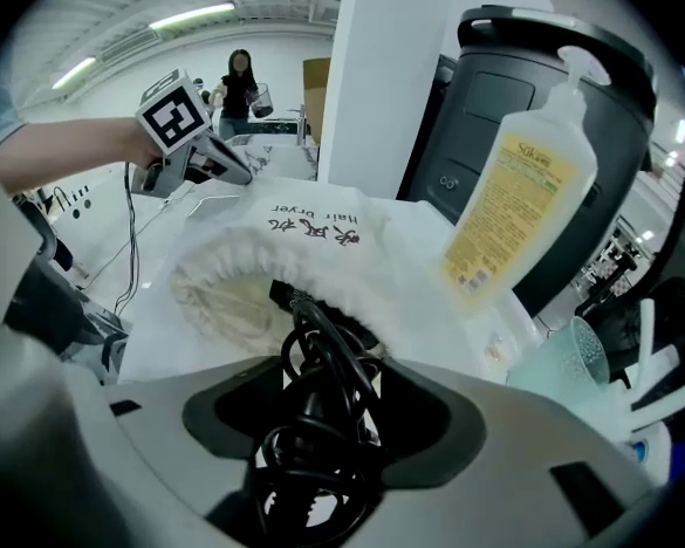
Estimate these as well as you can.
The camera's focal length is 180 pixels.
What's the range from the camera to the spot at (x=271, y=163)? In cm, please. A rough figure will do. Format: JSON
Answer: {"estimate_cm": 64}
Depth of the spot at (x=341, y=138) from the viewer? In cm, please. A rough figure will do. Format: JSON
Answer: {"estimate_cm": 39}
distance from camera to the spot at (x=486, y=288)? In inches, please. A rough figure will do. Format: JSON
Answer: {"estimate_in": 7}
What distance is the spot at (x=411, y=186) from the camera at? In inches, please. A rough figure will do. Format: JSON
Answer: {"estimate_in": 22}
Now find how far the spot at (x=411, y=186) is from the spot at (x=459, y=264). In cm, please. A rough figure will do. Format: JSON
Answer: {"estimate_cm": 46}
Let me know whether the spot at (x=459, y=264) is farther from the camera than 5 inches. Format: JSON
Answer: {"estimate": true}
